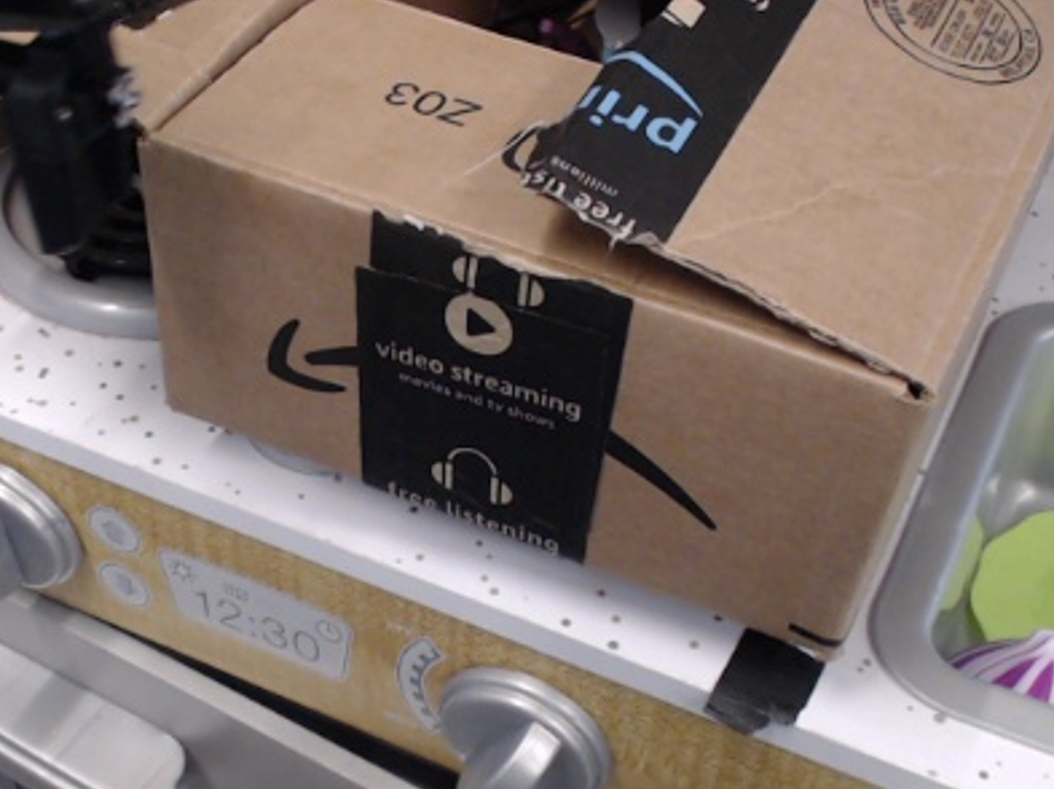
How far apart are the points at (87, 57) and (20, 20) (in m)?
0.02
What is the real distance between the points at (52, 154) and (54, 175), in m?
0.007
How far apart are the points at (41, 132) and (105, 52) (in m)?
0.02
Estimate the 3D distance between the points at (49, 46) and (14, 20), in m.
0.01
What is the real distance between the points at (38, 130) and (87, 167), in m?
0.03
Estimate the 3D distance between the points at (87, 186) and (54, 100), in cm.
3.8
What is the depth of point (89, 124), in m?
0.38
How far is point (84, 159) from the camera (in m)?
0.40
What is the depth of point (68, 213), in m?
0.39
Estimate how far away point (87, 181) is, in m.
0.40
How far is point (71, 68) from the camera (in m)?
0.37
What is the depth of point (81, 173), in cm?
39.9
